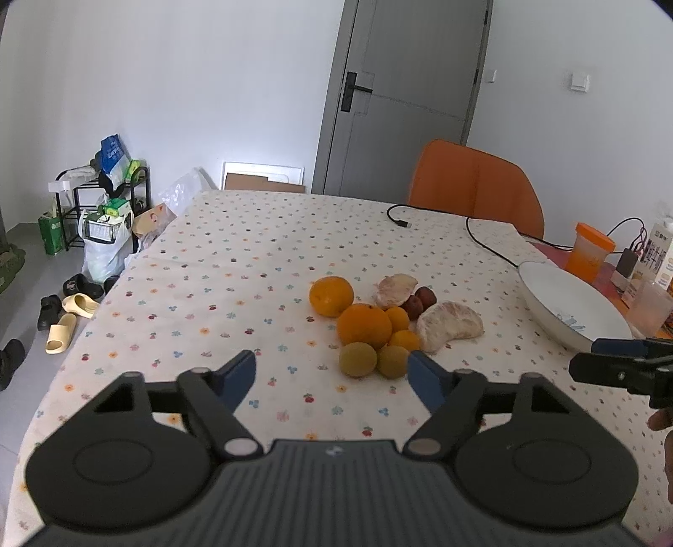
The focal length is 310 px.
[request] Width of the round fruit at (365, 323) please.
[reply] roughly 3.0 cm
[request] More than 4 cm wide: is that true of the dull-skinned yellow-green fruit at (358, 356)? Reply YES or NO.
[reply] NO
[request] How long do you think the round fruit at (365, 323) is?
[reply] roughly 4.4 cm
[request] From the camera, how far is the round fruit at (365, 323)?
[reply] roughly 23.9 cm
